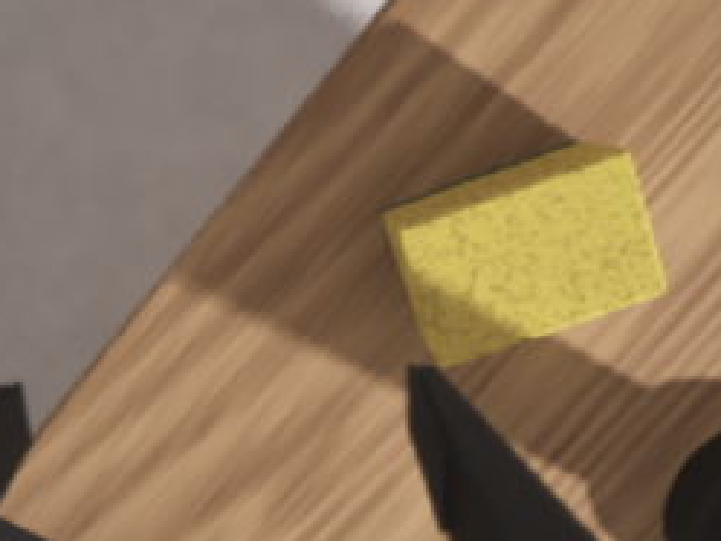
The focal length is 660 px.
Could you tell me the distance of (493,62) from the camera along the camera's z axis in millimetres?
264

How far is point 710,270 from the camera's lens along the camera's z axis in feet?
0.985

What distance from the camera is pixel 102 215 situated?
1.110 metres

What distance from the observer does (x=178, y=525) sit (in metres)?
0.300

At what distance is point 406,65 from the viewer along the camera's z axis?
0.260 metres
